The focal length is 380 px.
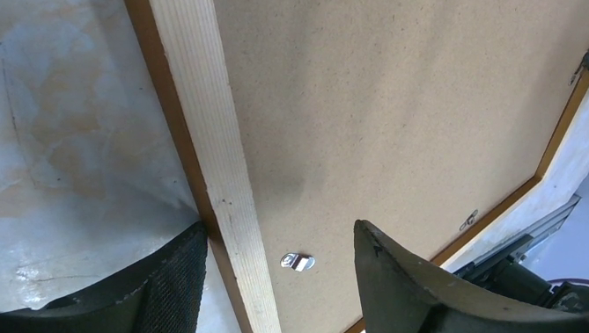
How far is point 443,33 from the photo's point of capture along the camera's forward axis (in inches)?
6.76

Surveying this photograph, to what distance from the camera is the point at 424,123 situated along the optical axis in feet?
0.661

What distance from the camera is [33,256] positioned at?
0.110 meters

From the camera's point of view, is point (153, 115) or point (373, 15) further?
point (373, 15)

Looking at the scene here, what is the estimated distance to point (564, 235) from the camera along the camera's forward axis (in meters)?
0.739

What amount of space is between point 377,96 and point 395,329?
0.100m

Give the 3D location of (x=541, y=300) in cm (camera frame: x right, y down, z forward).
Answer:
(30.4, 16.5, 46.9)

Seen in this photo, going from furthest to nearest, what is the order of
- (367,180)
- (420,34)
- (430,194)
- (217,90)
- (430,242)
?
(430,242)
(430,194)
(367,180)
(420,34)
(217,90)

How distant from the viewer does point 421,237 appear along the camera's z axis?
283 mm

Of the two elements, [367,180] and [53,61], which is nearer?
[53,61]

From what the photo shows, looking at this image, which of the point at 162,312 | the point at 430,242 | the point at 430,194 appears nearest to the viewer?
the point at 162,312

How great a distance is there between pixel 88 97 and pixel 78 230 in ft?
0.144

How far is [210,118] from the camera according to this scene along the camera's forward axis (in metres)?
0.111

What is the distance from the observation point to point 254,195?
0.148 m

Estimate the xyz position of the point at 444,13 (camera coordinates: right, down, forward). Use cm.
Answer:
(6.3, -6.5, 16.5)

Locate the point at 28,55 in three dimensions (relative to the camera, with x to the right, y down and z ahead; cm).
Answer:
(-6.2, -2.6, 8.6)

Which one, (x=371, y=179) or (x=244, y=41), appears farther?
(x=371, y=179)

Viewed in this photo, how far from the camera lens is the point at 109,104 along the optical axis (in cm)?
10.3

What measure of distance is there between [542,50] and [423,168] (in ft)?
0.364

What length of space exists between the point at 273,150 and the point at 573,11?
22.7 cm

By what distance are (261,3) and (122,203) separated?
7.6 cm

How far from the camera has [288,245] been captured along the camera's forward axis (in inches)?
7.09

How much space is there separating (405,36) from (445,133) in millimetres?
84
